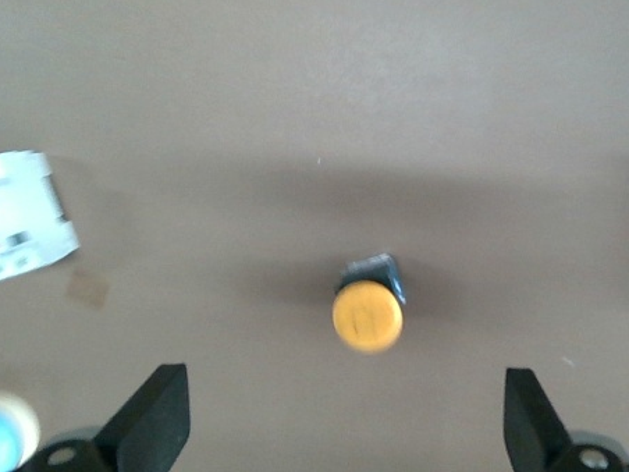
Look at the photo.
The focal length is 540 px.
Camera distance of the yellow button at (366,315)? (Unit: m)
It's 0.306 metres away.
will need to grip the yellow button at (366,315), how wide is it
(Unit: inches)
Just about 1.5 inches.
